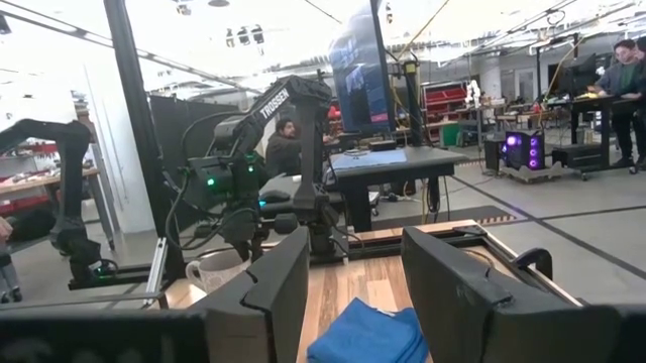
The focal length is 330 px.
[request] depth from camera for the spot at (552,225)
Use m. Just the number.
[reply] 2.96
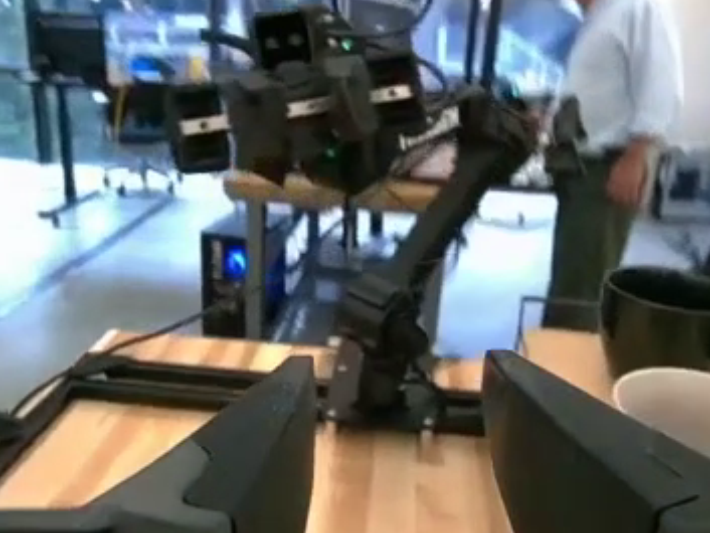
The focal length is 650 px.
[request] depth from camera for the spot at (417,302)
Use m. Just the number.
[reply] 0.72
